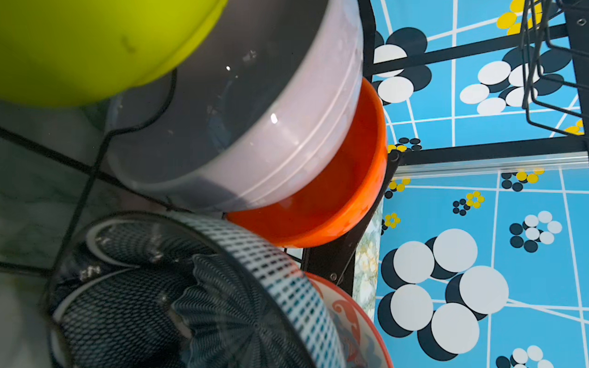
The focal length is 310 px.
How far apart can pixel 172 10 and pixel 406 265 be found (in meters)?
0.578

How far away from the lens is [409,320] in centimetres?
52.4

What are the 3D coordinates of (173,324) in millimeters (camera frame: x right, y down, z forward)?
(-51, 57, 136)

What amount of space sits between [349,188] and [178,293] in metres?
0.092

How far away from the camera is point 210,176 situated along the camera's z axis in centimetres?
10.5

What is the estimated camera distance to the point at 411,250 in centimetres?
57.6

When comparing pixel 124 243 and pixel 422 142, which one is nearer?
pixel 124 243

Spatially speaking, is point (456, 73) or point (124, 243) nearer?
point (124, 243)

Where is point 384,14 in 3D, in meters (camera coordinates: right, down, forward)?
(0.113, -0.192, 0.386)

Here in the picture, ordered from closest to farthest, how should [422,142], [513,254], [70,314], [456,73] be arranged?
1. [70,314]
2. [456,73]
3. [513,254]
4. [422,142]

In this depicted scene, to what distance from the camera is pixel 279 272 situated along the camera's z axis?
0.260 ft

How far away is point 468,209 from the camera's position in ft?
1.808

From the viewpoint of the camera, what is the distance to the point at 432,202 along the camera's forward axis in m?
0.593

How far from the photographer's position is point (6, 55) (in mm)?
71

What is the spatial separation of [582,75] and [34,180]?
0.327m

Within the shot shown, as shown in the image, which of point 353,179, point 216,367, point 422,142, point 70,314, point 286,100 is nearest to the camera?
point 286,100

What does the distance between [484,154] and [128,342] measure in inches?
9.72

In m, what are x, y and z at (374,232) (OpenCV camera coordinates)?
(0.147, 0.082, 0.539)

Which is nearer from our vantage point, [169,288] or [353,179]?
[169,288]

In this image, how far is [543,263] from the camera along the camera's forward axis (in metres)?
0.456

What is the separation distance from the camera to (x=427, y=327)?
504 mm
